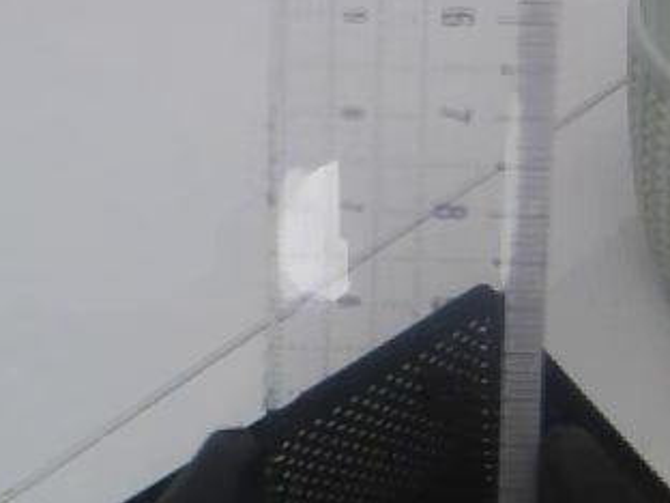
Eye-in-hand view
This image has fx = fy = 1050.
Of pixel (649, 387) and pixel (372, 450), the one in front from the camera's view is pixel (372, 450).
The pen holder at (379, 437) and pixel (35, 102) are 9.4 in apart.
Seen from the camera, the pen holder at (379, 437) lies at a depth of 6.4 in.
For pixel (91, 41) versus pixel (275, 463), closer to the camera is pixel (275, 463).
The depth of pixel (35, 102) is 14.1 in.
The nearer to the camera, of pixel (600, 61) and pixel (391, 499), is pixel (391, 499).
